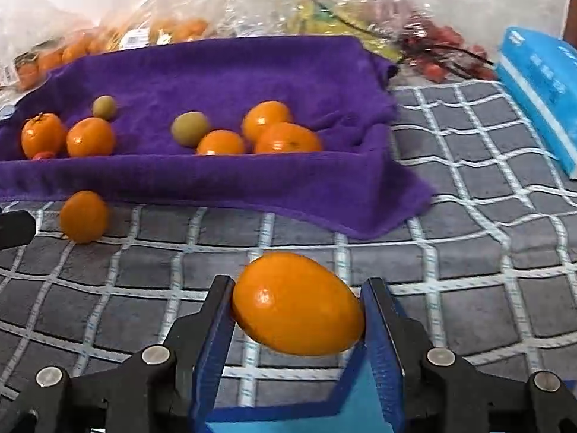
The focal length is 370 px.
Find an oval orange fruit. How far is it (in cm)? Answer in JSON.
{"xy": [297, 304], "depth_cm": 10.0}
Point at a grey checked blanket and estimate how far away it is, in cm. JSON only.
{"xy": [529, 265], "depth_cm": 16.0}
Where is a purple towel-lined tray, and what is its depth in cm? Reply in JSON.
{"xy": [202, 176], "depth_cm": 20.4}
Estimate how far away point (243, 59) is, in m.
0.35
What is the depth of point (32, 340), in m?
0.15
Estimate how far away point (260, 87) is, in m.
0.33
